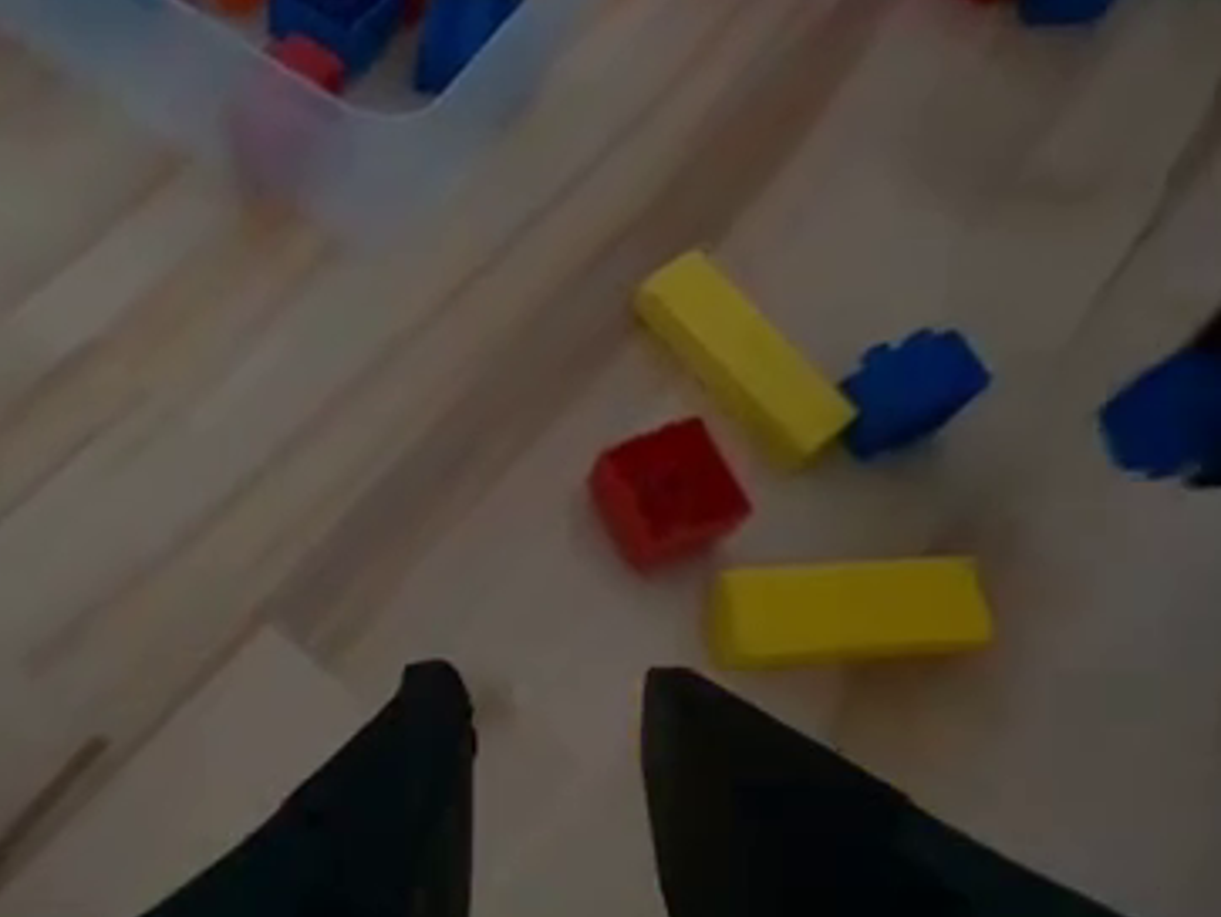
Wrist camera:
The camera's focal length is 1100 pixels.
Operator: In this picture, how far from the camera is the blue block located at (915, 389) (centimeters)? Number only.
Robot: 30.9
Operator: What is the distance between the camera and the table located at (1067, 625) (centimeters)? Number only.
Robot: 32.3
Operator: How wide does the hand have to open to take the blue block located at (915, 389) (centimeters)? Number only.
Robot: 3.9
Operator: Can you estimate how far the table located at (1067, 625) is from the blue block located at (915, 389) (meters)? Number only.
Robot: 0.087
